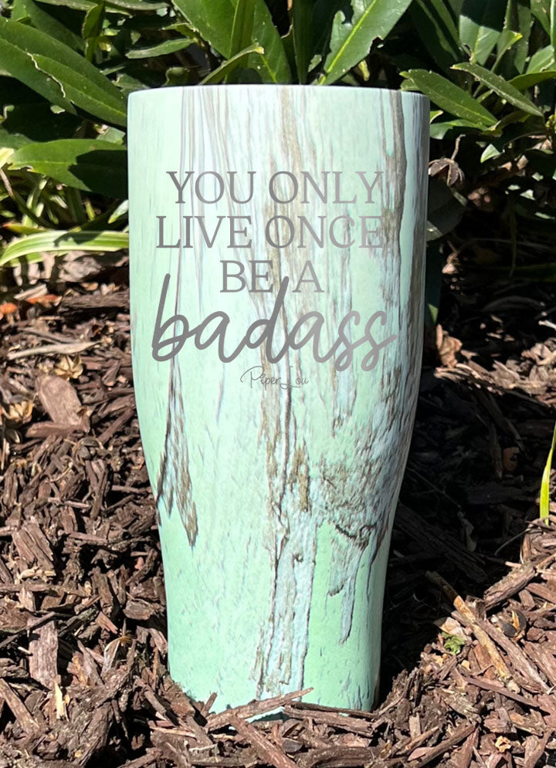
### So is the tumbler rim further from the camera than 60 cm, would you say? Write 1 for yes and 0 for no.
0

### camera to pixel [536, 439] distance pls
approximately 65.3 cm

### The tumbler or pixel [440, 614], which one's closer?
the tumbler

